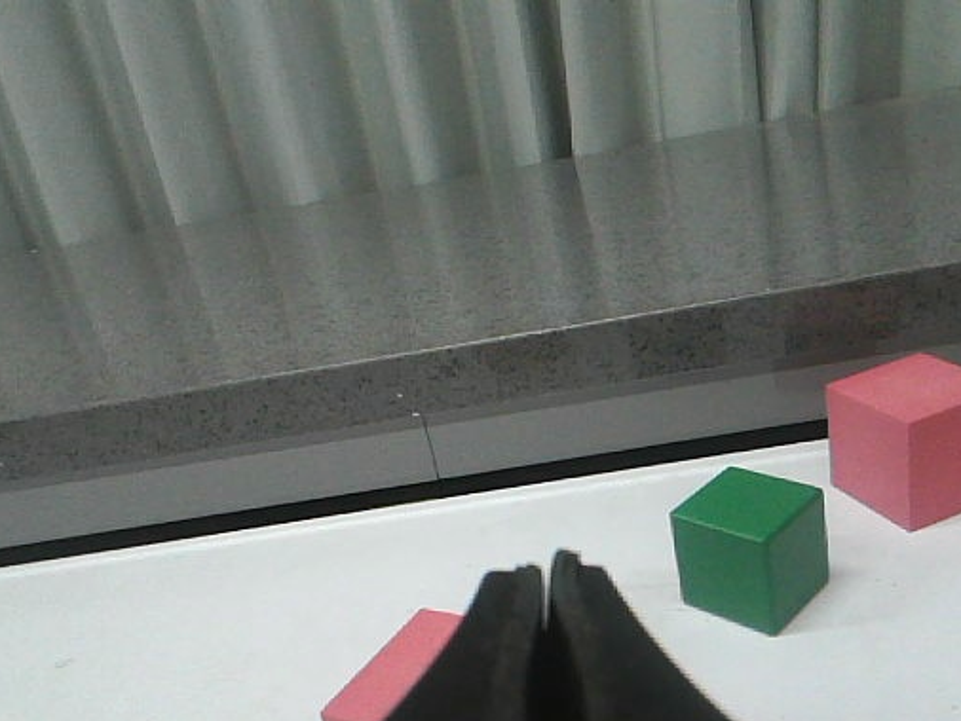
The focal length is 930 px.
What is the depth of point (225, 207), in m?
1.178
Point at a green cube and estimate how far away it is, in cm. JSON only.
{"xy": [751, 539], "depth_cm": 38.6}
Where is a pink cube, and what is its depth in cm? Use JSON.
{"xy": [918, 425], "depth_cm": 43.1}
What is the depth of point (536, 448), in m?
0.569
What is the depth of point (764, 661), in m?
0.390
